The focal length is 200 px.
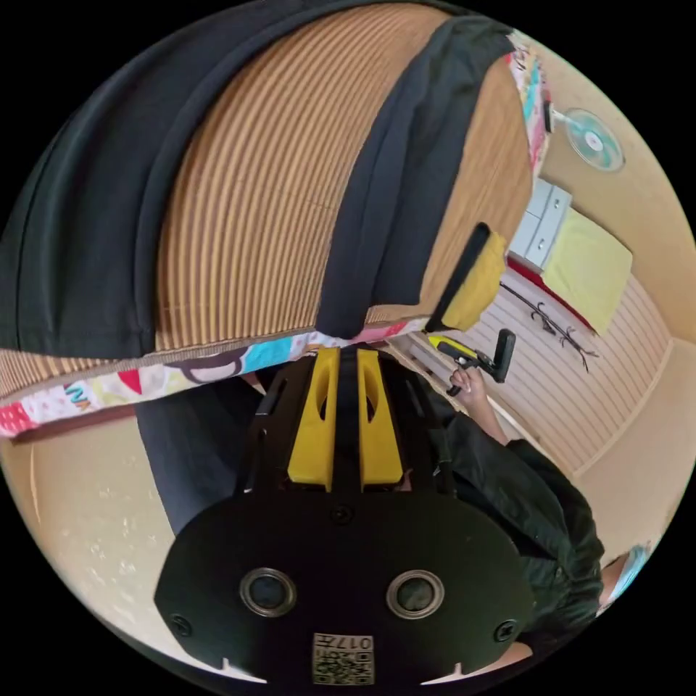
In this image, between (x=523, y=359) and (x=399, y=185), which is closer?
(x=399, y=185)

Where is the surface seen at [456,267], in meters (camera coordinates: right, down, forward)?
(0.278, -0.230, 0.465)

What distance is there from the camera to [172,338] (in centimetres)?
12.8

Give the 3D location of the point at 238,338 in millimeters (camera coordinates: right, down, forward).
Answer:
(-108, -16, 180)

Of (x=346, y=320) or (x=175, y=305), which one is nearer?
(x=175, y=305)

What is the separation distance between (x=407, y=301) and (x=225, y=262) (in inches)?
12.19

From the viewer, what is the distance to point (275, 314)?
19.6 centimetres

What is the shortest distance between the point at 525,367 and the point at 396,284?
7.845ft

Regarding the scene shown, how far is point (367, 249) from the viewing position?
218 mm

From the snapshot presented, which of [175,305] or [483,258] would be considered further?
[483,258]

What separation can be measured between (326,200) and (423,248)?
7.64 inches

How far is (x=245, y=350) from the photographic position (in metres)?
0.194

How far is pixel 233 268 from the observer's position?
0.137 meters

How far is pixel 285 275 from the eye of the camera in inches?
6.95

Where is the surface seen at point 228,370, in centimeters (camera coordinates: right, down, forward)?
(-12.9, 1.6, 19.3)

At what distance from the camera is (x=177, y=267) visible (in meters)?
0.103

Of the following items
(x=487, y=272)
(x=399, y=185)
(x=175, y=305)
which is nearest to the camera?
(x=175, y=305)

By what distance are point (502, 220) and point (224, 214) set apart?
0.838 m

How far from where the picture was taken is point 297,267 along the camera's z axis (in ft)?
0.595

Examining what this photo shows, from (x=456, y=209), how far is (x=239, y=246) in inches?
15.34

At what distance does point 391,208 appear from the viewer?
8.00 inches

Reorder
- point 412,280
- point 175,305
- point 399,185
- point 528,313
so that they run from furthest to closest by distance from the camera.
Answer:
point 528,313
point 412,280
point 399,185
point 175,305

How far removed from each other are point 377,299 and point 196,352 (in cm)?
25.1
